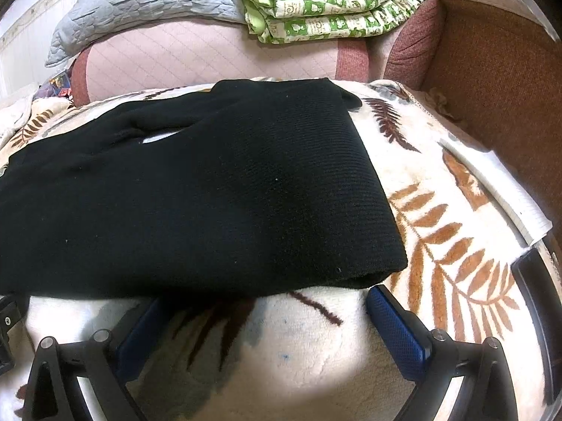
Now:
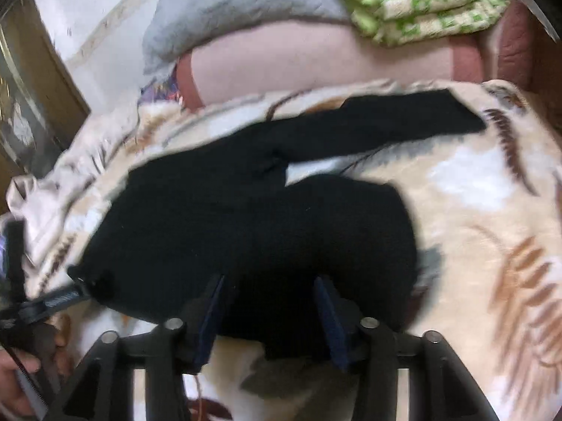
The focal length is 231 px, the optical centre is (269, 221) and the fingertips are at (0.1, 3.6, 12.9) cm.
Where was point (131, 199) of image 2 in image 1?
[5, 181]
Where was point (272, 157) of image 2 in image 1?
[130, 128]
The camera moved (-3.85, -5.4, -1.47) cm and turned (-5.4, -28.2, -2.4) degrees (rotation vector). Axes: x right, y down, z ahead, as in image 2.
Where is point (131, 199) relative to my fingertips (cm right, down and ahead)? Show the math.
Match in image 1: (5, 181)
Lens distortion: too large to triangulate
Estimated depth ≈ 29.2 cm
Right of the camera ≈ -20.1 cm
Down from the camera ≈ -3.2 cm
From the fingertips = (right, down, depth) - fingertips = (-20.1, -3.2, 29.2) - (0.1, 3.6, 12.9) = (-20.2, -6.8, 16.3) cm
Would closing now pinch that exact spot? no
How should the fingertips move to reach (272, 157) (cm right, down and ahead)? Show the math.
Match in image 1: (130, 128)
Lens distortion: too large to triangulate
Estimated depth ≈ 24.8 cm
Right of the camera = (x - centre x) × depth / focal length = (272 - 269) × 24.8 / 231 = 0.3 cm
Down from the camera = (y - centre y) × depth / focal length = (157 - 221) × 24.8 / 231 = -6.9 cm
From the fingertips = (right, down, depth) - fingertips = (0.3, -6.9, 24.8) - (0.1, 3.6, 12.9) = (0.2, -10.5, 11.9) cm
Would closing now pinch that exact spot? no
